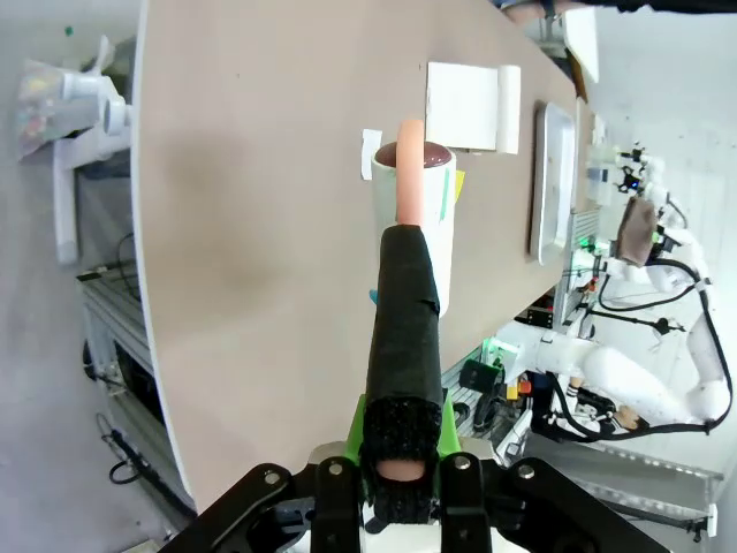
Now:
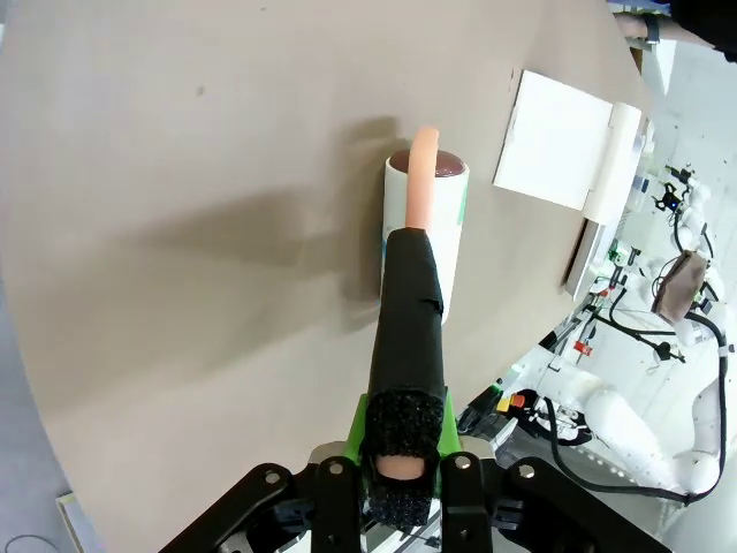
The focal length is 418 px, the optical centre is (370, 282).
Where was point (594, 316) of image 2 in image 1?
[589, 311]
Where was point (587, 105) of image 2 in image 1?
[479, 76]
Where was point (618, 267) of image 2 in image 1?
[597, 256]
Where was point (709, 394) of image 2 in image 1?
[699, 327]
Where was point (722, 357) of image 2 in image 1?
[701, 291]
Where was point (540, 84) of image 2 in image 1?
[443, 69]
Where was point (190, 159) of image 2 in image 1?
[237, 113]
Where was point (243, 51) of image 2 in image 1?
[257, 60]
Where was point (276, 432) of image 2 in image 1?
[301, 324]
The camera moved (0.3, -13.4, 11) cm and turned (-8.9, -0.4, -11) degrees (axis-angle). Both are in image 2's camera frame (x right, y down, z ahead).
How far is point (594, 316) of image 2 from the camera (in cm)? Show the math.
Same point in image 1: (589, 311)
Lens distortion: too large to triangulate
Depth by eye: about 234.7 cm
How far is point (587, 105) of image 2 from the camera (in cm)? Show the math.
Same point in image 1: (479, 76)
Lens distortion: too large to triangulate
Depth by eye: about 29.7 cm
